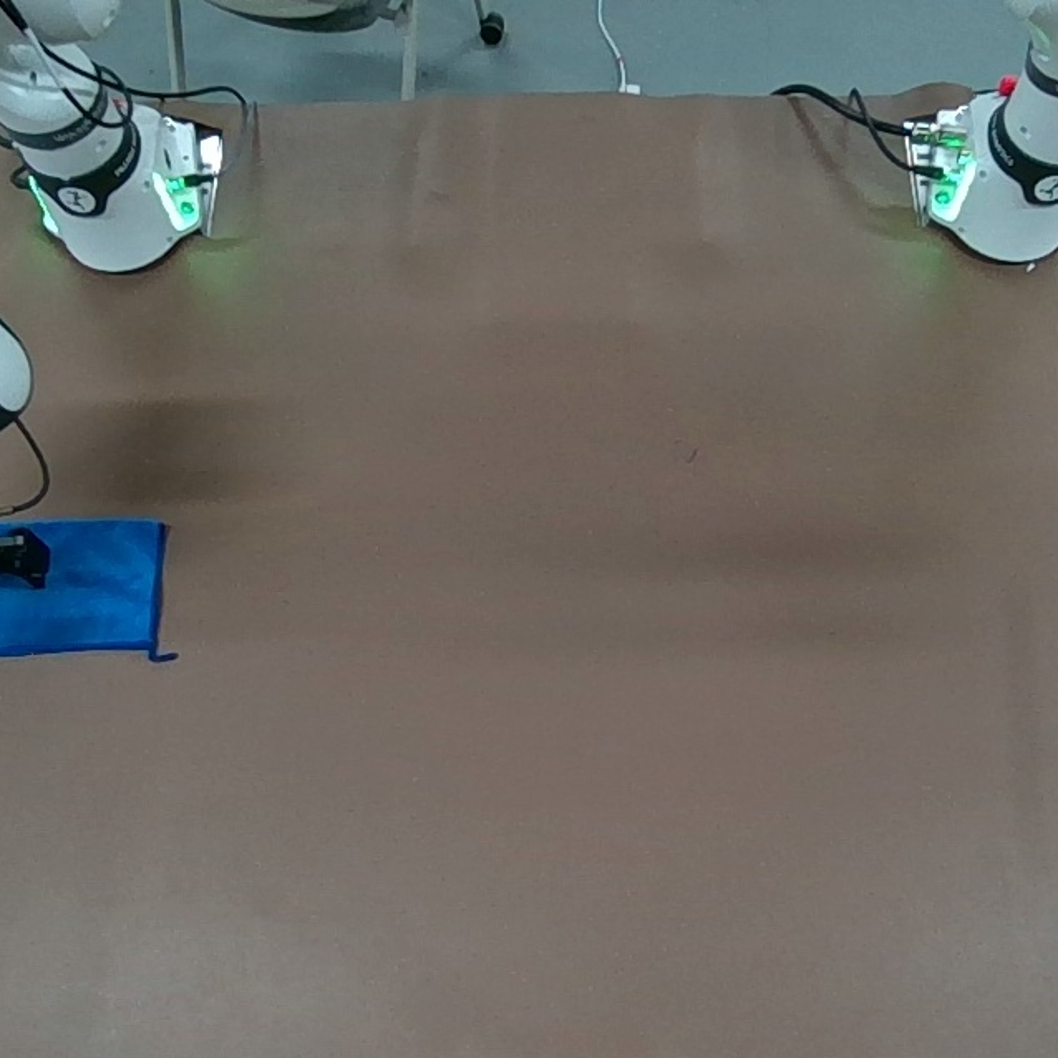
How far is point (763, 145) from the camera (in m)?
1.357
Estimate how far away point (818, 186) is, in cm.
133.0
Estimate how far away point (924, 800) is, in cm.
106.3
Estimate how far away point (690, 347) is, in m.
1.249
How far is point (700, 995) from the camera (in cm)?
100.6
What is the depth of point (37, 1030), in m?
1.008
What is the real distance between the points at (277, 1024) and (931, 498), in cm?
85.2
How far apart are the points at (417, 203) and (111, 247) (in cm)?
36.2
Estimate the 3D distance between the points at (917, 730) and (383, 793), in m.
0.539
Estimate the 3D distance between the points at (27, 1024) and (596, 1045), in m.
0.530
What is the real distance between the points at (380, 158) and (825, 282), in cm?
57.5
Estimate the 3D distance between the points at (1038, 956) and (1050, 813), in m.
0.136
